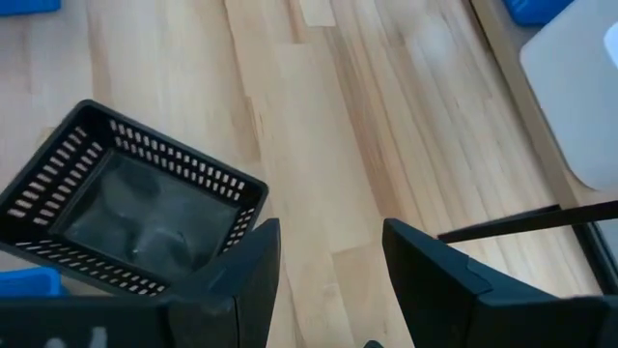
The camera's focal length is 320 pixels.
- In end-effector terms, how much left/right and up/down until the tool tip points at the blue basket near (x=35, y=281)?
- 0.179m left, then 0.073m down
- How far is the blue basket near (x=35, y=281) in front of your fingers, counting only the gripper's forward direction?
- 0.062m
